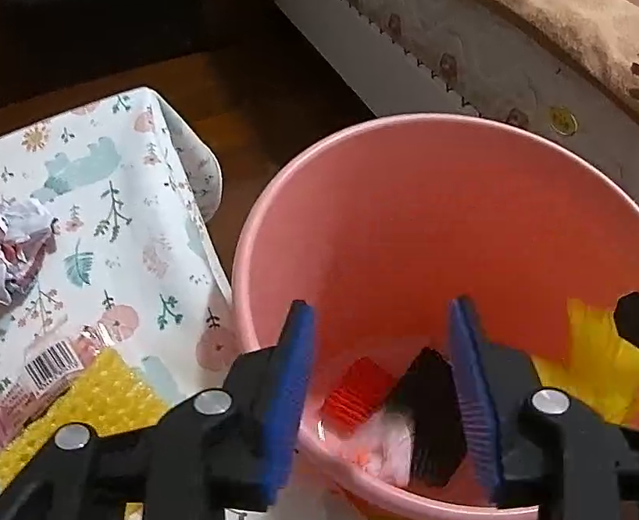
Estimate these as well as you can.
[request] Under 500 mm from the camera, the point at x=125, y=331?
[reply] Yes
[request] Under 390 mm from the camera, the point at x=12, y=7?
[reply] No
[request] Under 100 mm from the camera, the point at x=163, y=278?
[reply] No
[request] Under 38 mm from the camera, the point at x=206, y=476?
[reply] No
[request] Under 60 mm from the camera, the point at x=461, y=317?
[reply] No
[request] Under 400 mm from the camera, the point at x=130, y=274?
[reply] Yes
